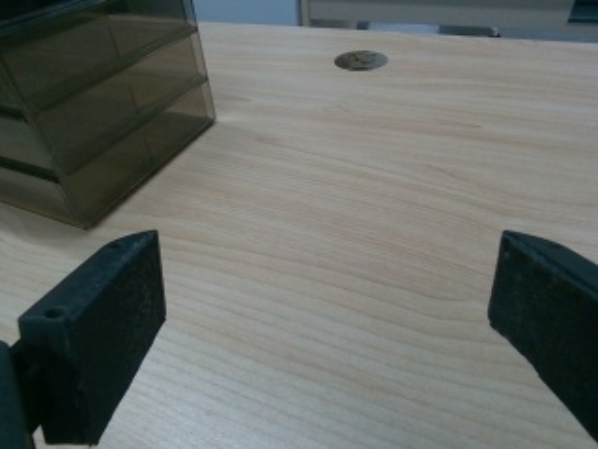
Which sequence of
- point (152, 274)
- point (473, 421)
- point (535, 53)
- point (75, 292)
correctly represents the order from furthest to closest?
point (535, 53) > point (473, 421) > point (152, 274) > point (75, 292)

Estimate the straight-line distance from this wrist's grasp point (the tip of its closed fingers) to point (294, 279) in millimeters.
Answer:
80

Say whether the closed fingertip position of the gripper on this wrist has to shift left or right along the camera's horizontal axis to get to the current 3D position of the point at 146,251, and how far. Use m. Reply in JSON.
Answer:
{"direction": "left", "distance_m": 0.040}

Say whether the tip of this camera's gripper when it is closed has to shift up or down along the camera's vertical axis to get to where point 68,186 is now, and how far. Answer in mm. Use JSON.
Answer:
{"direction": "up", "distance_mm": 26}

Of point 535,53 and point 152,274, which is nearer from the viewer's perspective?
point 152,274

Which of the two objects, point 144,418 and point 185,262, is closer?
point 144,418

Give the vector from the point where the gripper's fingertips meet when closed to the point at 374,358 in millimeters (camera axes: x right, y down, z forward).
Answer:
(22, 45, 45)

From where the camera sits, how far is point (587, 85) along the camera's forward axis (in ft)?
1.02

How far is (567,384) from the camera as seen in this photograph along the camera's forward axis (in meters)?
0.08

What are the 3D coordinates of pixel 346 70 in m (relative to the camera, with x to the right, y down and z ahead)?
(0.043, -0.139, 0.365)

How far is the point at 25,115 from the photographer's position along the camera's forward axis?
0.18m

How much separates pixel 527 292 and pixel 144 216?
0.20m

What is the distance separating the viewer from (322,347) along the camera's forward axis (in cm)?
16.2

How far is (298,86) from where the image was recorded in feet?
1.13

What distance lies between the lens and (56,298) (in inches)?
2.65

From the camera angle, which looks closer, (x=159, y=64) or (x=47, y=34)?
(x=47, y=34)

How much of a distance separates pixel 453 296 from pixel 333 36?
0.35 meters

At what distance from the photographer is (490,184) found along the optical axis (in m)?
0.23

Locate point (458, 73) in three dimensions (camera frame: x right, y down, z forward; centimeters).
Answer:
(13.5, -12.7, 34.3)

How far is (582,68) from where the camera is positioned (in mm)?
334

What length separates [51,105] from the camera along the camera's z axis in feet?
0.61

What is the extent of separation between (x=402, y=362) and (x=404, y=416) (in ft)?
0.07

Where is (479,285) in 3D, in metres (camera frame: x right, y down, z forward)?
(0.079, 0.027, 0.179)

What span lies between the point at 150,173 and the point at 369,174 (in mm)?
137

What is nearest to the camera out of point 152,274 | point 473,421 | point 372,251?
point 152,274

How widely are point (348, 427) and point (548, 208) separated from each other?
0.16 metres

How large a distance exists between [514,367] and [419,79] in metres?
0.26
